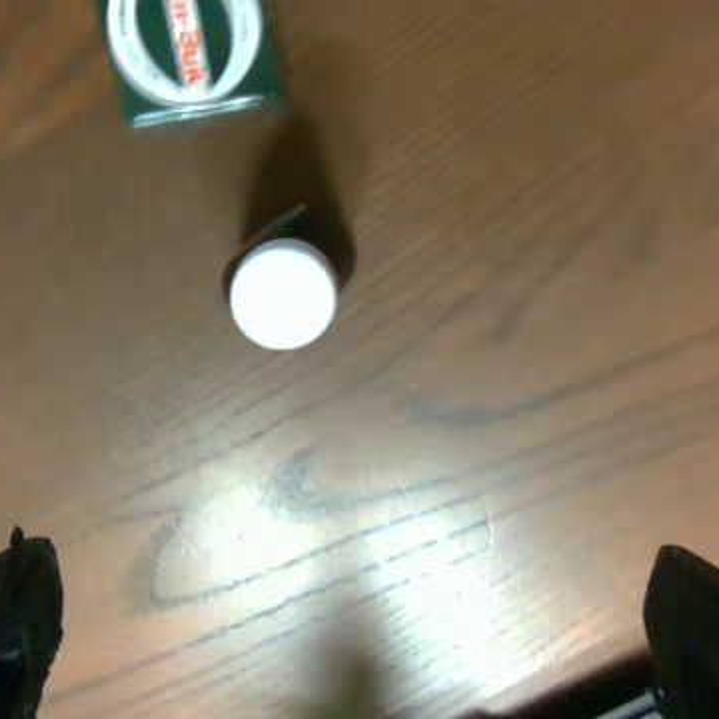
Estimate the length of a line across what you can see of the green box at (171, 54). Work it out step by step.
Actual size ≈ 5.9 cm
Endpoints: (114, 64), (270, 39)
Size in pixels = √((270 − 114)² + (64 − 39)²) = 158 px
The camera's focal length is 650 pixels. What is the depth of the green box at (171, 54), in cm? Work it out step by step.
Depth = focal length × actual size ÷ size in pixels = 650 × 5.9 ÷ 158 = 24.3 cm
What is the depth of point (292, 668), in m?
0.35
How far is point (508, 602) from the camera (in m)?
0.35
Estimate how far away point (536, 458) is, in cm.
32.3
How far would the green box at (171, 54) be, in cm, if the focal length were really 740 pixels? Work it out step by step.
Depth = focal length × actual size ÷ size in pixels = 740 × 5.9 ÷ 158 = 27.6 cm
